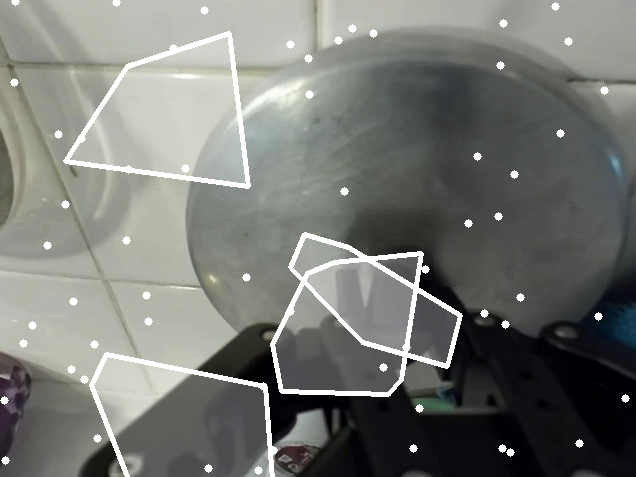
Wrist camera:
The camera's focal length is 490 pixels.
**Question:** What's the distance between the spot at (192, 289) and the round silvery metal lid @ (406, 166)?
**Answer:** 13.4 cm

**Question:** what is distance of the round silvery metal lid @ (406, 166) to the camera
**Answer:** 15.8 cm

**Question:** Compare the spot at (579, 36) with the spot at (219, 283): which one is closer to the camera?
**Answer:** The spot at (579, 36)

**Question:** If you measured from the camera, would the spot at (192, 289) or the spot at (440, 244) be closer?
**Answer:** The spot at (440, 244)

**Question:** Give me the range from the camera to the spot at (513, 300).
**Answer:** 18.5 cm

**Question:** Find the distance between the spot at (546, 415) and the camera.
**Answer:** 8.7 cm

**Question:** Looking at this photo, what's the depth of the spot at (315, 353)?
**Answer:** 12.2 cm

